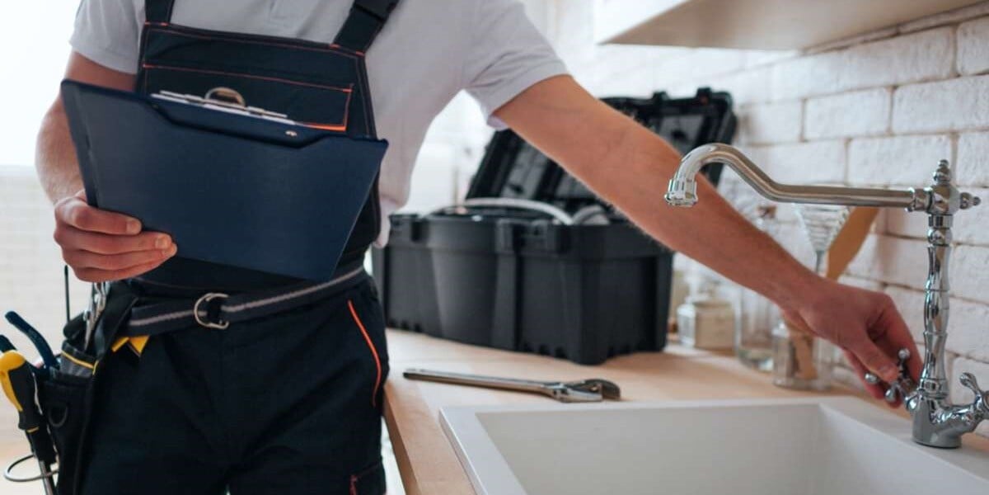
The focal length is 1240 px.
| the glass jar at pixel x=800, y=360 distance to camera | 1.5 m |
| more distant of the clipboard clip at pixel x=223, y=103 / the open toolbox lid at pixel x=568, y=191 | the open toolbox lid |
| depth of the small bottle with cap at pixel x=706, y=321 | 1.8 m |
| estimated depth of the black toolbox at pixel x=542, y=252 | 1.7 m |
